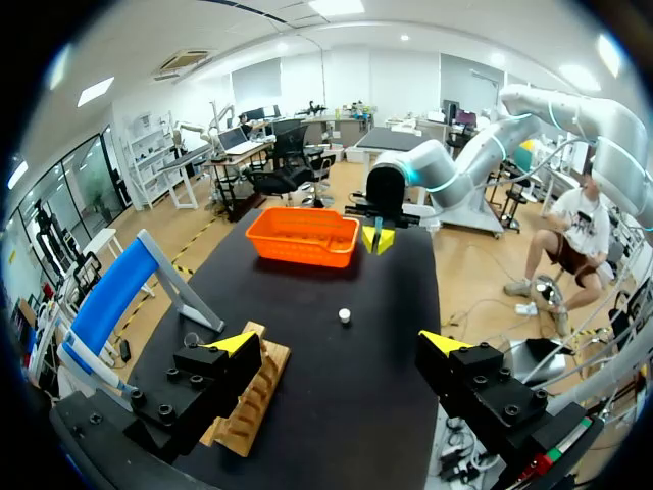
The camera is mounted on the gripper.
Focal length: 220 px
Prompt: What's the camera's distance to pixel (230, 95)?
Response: 4.19 m

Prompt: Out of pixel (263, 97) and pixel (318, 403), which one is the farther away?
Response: pixel (263, 97)

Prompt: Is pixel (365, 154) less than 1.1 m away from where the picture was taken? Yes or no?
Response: no

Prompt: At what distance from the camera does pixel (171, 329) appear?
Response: 0.42 m

